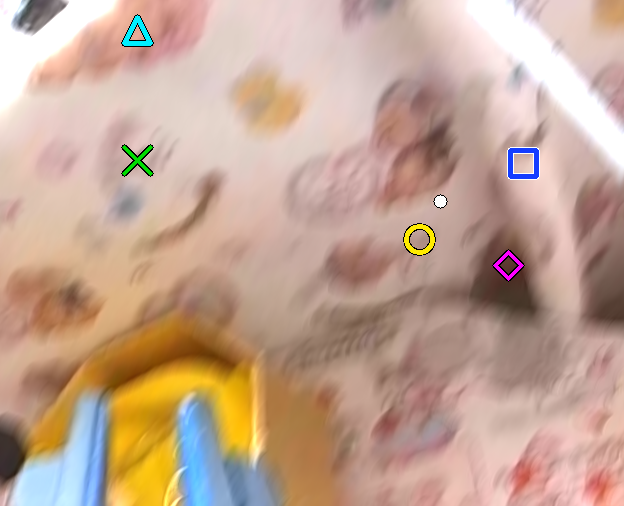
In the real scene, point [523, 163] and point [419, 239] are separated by 0.054 metres, point to point.
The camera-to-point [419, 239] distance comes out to 0.193 metres.
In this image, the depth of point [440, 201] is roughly 0.181 metres.
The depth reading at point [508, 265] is 0.207 metres.
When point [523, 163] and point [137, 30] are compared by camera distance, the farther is point [523, 163].
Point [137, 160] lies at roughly 0.147 metres from the camera.
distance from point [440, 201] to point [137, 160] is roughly 0.092 metres
